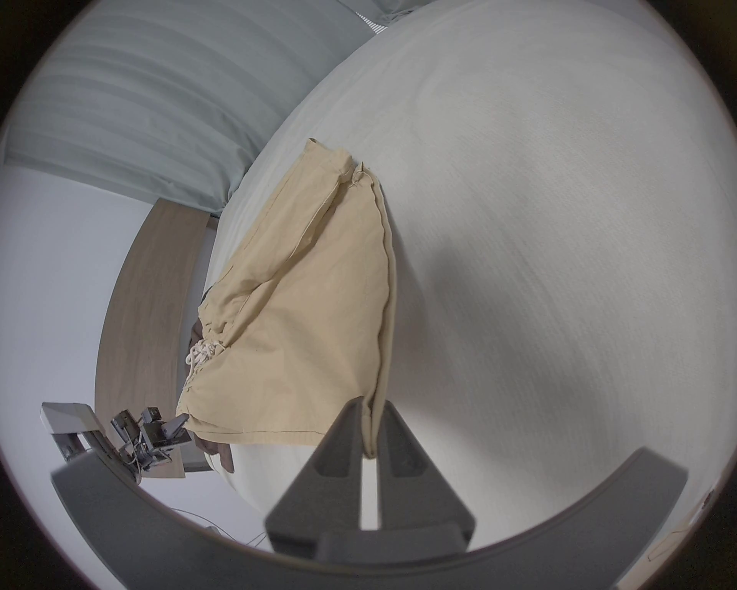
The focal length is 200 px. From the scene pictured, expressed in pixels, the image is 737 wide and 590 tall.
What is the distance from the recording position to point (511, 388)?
3.36 inches

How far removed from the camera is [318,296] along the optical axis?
0.595ft

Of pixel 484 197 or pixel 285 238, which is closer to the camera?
pixel 484 197

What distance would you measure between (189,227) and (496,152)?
4.917 feet

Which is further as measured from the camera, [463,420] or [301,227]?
[301,227]

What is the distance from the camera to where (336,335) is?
0.511 ft

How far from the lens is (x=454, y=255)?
121mm

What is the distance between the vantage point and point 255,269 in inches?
9.13

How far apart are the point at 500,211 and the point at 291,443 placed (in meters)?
0.259

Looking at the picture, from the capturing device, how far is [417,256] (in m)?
0.139

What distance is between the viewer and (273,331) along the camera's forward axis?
21.5 centimetres

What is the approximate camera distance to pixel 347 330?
148 mm

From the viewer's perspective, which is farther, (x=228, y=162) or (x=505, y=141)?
(x=228, y=162)

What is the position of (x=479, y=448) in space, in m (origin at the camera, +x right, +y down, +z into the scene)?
(0.063, 0.086, 0.086)

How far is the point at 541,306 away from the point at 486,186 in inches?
3.32

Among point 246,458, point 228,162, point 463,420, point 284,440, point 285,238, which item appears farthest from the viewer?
point 228,162

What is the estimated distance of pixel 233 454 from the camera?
0.319 meters

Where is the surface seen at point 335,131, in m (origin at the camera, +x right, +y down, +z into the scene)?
(-0.056, -0.288, 0.285)

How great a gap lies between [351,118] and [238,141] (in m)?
1.030

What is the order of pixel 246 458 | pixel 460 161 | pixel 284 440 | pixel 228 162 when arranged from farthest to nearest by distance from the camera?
1. pixel 228 162
2. pixel 246 458
3. pixel 284 440
4. pixel 460 161

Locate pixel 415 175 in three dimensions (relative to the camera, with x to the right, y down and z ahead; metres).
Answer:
(0.041, -0.103, 0.152)

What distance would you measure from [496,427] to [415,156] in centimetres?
21.0

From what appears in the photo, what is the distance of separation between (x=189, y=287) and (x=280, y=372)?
108.0 cm
